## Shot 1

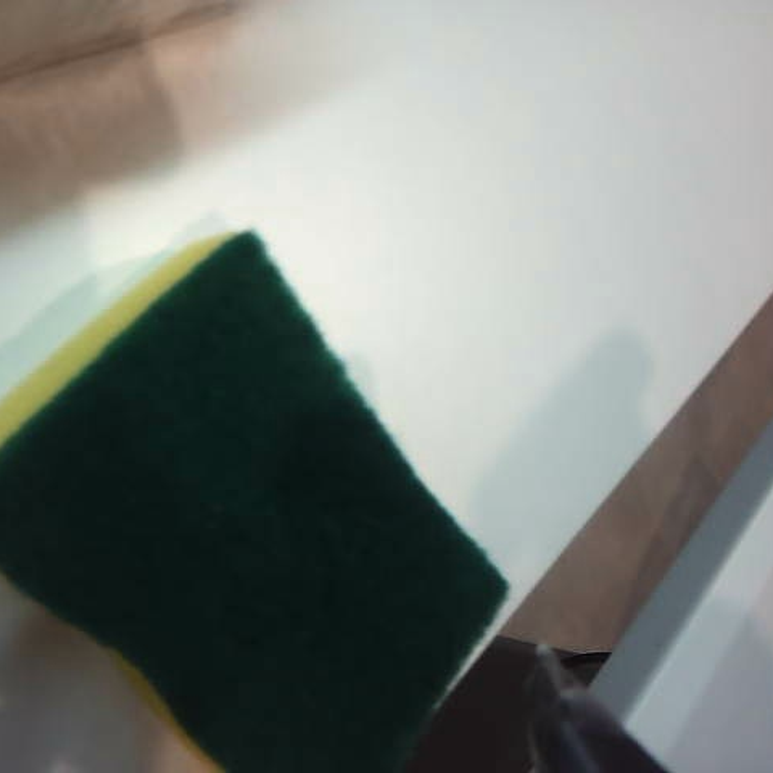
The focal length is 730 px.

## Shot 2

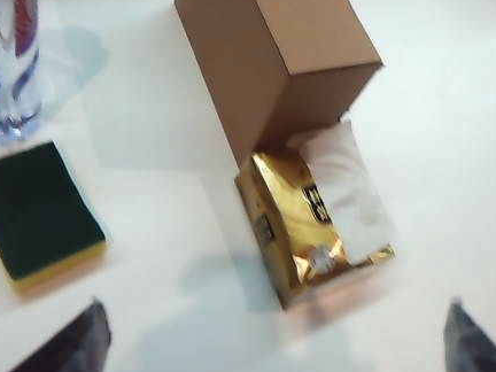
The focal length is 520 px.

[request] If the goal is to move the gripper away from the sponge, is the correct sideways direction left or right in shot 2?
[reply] right
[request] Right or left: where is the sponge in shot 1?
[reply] left
